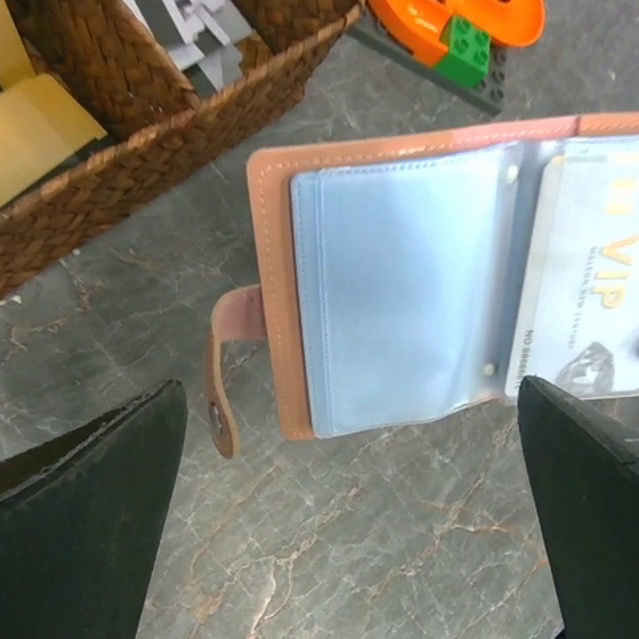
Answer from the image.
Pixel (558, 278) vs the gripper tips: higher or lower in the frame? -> Higher
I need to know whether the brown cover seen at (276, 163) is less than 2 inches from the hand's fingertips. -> No
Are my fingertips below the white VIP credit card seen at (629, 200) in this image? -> Yes
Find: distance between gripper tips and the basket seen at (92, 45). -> 7.1 inches
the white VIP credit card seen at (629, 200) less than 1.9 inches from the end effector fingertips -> No
